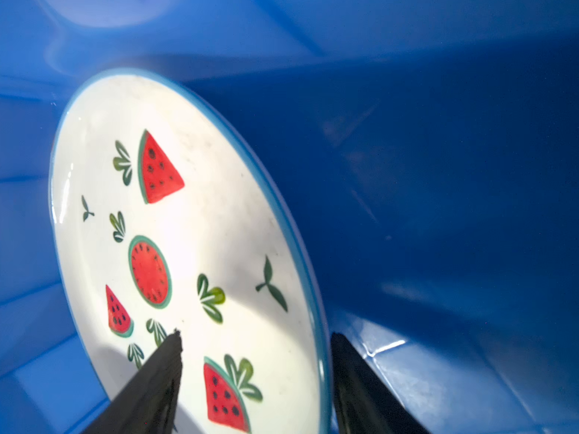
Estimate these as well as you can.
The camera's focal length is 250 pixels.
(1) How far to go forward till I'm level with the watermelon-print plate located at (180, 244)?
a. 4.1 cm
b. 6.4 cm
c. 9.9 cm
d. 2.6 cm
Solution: a.
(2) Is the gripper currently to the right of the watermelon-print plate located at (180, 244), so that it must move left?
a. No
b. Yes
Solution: b.
